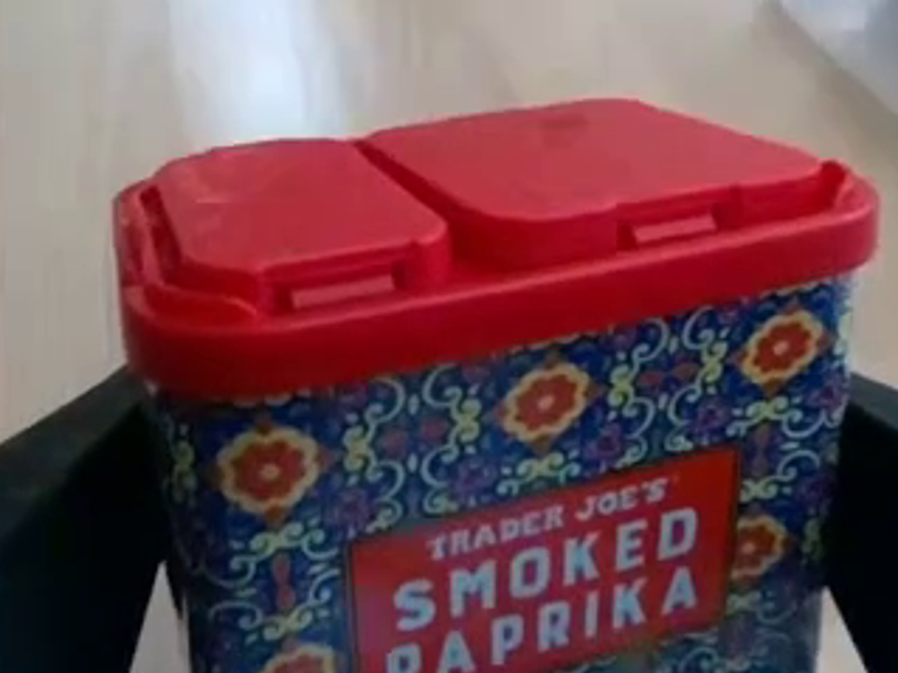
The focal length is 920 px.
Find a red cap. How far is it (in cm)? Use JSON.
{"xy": [330, 260], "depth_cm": 7.1}
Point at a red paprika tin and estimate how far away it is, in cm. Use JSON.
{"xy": [488, 316], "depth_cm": 7.3}
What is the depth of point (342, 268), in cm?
7.2
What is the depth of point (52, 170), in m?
0.223
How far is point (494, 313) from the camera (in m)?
0.073
